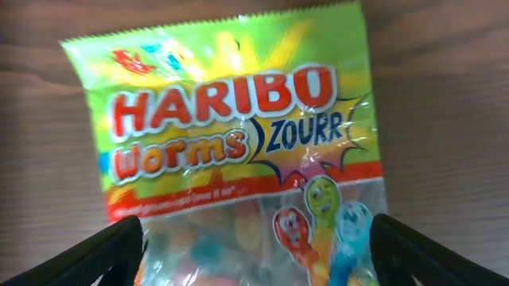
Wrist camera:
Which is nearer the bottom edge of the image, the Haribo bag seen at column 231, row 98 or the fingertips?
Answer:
The fingertips are nearer the bottom of the image than the Haribo bag seen at column 231, row 98.
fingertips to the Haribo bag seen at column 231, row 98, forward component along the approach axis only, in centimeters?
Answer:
4.5 centimetres in the pointing direction.
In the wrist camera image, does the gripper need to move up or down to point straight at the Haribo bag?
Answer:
Camera frame says up.
